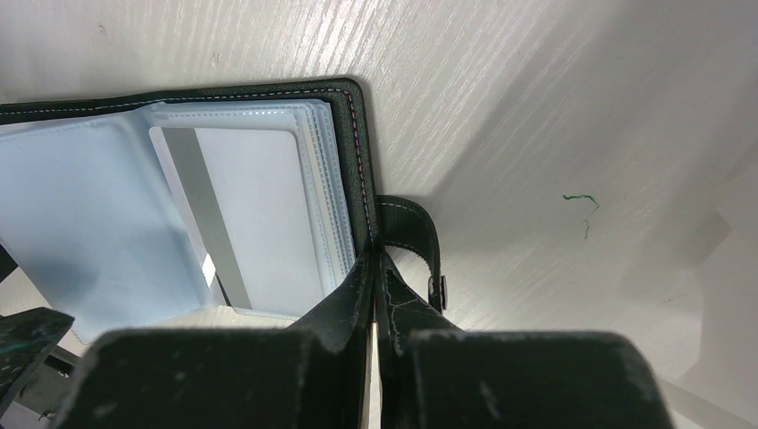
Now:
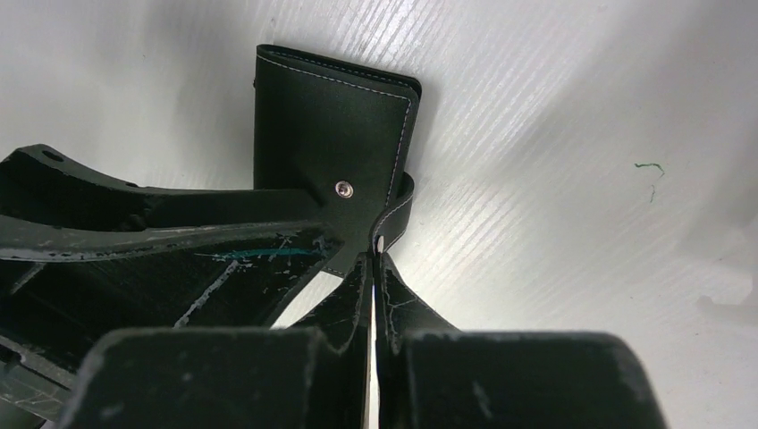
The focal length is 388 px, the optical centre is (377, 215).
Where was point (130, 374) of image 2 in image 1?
on the gripper
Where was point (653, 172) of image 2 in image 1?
[586, 205]
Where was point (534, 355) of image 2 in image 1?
on the gripper
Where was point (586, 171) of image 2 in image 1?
[508, 204]
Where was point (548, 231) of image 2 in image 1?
[472, 270]
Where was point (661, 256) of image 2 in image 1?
[602, 296]
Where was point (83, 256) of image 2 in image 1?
moved
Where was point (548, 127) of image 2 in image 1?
[456, 154]
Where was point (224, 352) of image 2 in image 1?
on the gripper
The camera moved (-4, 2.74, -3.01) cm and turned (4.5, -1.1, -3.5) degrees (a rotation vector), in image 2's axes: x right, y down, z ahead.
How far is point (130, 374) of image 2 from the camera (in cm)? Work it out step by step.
In image 1: it moves with the camera, so can't triangulate
Depth ≈ 3.2 cm
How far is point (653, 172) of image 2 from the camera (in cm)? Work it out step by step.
In image 1: (586, 205)
Lens distortion: small
Without the rotation = (586, 205) rotated by (-4.5, 1.1, 3.5) degrees = (596, 249)
Disparity in y = 249 − 172 = 77 px
Pixels from centre = 249 − 215 = 34 px
Depth = (focal length × move down − pixels from centre × move ahead) ÷ disparity = (388 × 2.74 − 34 × (-3.01)) ÷ 77 = (1063.12 − (-102.34)) ÷ 77 = 1165.46 ÷ 77 = 15.1 cm
